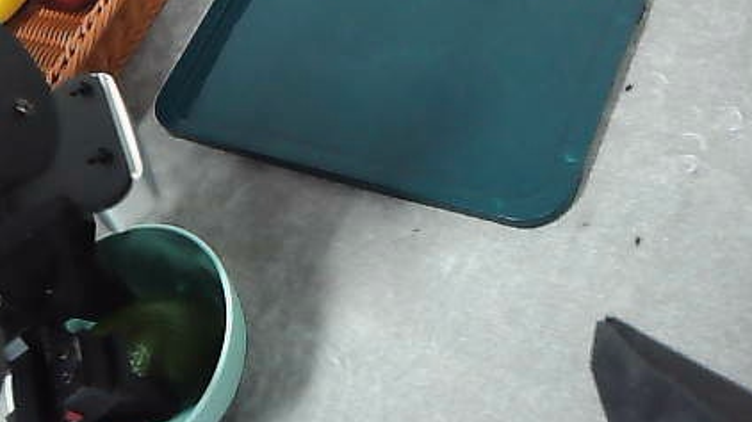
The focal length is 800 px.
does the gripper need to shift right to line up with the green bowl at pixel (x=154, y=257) no
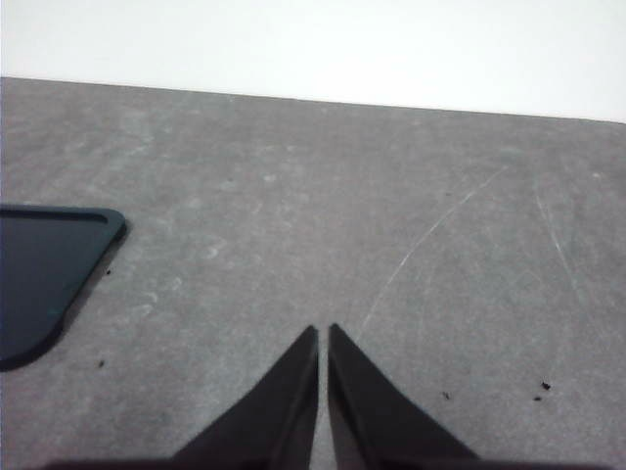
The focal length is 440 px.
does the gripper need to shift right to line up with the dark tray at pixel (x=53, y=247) no
